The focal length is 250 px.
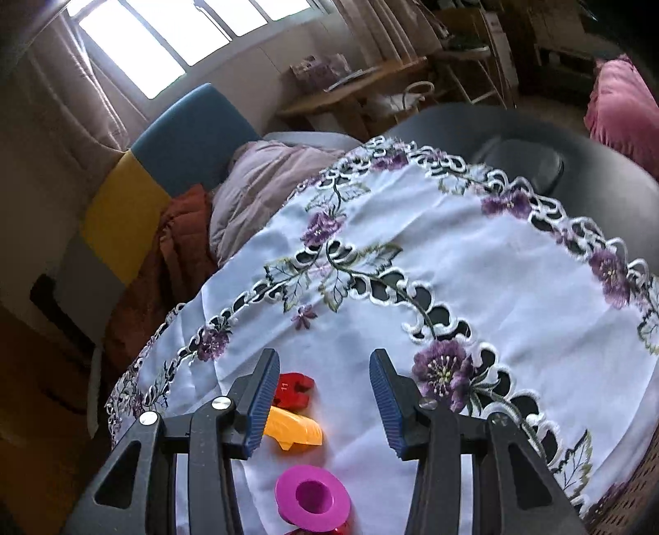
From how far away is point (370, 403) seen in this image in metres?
0.175

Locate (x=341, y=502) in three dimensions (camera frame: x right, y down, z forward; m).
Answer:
(0.012, 0.141, 0.122)

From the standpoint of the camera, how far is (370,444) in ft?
0.512

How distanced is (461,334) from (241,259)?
1.031 feet

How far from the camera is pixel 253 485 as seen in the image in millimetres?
171

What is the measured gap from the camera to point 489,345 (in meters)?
0.150

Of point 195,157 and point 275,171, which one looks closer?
point 275,171

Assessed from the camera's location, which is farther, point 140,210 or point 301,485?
point 140,210

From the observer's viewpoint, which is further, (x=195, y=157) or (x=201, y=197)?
(x=195, y=157)

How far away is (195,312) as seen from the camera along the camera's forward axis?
1.177 feet

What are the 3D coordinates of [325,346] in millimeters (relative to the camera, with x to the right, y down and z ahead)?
(1, 53, 225)

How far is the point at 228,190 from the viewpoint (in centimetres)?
54.6

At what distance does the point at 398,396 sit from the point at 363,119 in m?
0.914

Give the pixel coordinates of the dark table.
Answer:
(577,164)

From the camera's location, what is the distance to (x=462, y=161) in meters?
0.259

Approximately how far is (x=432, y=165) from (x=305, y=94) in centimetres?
98.9

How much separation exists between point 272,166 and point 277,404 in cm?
45.5

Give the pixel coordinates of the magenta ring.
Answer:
(313, 500)

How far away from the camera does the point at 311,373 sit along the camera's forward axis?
0.709ft
